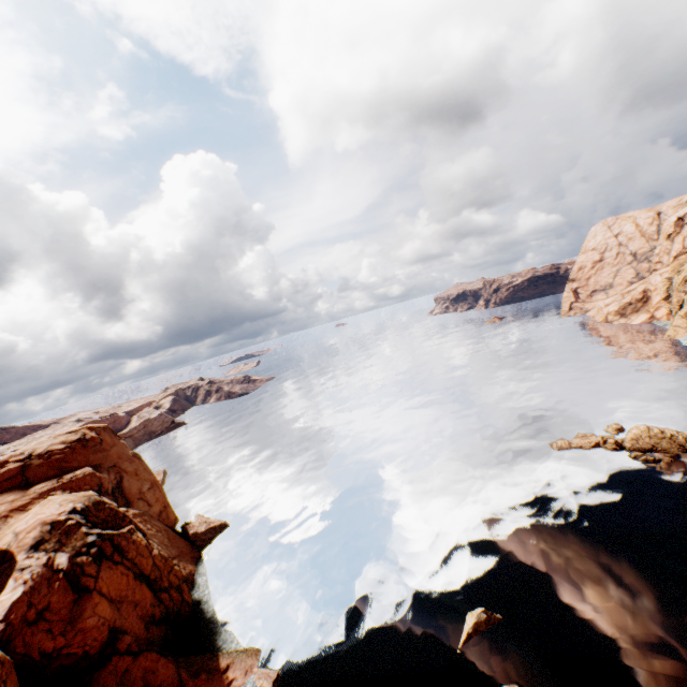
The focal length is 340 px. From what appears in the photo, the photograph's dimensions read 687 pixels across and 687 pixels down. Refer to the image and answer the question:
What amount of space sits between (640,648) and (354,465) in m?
38.7

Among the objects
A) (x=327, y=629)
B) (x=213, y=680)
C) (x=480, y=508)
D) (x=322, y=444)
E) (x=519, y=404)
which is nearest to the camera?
(x=213, y=680)

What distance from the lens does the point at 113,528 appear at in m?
32.3

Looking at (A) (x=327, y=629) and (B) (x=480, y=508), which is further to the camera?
(B) (x=480, y=508)

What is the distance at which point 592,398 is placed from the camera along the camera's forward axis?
55438 mm

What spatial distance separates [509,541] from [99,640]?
34181mm

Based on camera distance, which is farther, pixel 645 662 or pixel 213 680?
pixel 213 680

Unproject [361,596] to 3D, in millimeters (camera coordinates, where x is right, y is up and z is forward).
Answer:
(1629, -23251, 31594)

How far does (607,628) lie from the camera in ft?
76.8

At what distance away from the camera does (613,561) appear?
2789 cm

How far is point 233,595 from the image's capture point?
3622 centimetres

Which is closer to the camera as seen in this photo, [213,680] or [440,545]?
[213,680]

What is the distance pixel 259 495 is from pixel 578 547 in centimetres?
4350

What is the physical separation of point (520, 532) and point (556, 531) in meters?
3.15

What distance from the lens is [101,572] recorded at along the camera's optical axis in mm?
27250

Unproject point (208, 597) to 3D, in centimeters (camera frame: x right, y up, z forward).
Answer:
(-1446, -2725, 3688)

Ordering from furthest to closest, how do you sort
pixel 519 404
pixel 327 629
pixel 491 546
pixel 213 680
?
pixel 519 404 → pixel 491 546 → pixel 327 629 → pixel 213 680

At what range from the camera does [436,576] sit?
103ft

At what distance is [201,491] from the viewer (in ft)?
210

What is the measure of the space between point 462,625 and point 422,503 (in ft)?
51.4

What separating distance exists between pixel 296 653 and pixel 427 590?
39.2 ft

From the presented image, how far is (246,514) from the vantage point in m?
51.3

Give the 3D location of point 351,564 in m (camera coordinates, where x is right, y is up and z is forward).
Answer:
(0.84, -22.96, 35.75)
